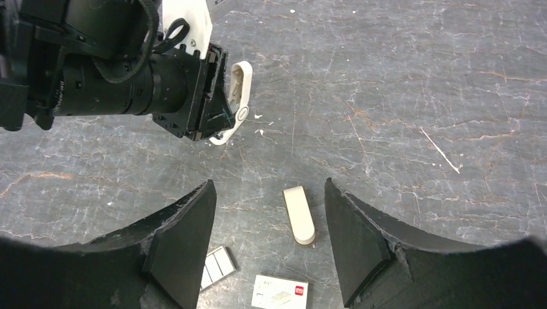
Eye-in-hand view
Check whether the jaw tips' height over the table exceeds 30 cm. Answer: no
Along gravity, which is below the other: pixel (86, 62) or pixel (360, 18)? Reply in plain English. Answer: Pixel (360, 18) is lower.
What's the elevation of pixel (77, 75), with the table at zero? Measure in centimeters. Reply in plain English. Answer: Its height is 19.6 cm.
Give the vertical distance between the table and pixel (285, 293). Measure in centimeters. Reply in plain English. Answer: Its height is 1.7 cm.
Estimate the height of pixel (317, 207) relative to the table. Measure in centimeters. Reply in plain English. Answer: Its height is 0.0 cm.
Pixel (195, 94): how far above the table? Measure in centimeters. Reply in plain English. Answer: It's 11.9 cm up.
